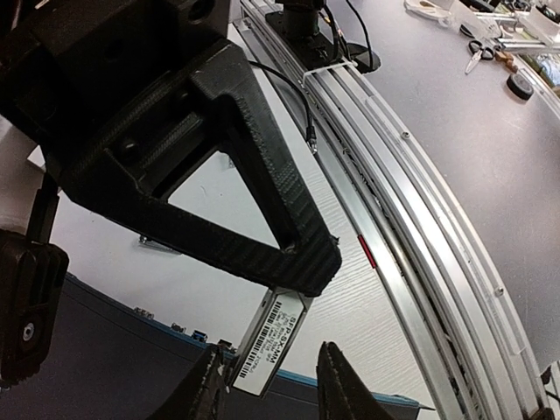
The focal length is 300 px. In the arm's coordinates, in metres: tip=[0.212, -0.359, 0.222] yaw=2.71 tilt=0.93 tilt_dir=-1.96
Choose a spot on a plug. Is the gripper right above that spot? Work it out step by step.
Plug: pixel (271, 344)
Where the gripper would land: (271, 359)
Gap right in the image ≈ 0.002 m
Gap up in the image ≈ 0.005 m
Image right, in the arm's axes = (cos(yaw), sin(yaw)) = (cos(2.71), sin(2.71)) = (-0.908, 0.418)
Image up, in the arm's axes = (-sin(yaw), cos(yaw)) = (-0.418, -0.908)
Move = gap right * image right + gap up * image up = 0.002 * (-0.908, 0.418) + 0.005 * (-0.418, -0.908) = (-0.004, -0.004) m
Goal = tip + move = (0.212, -0.359) + (-0.004, -0.004) = (0.208, -0.363) m
Distance to move = sqrt((-0.004)^2 + (-0.004)^2) = 0.006 m
Lined up (within 0.02 m)? 0.006 < 0.02, so yes
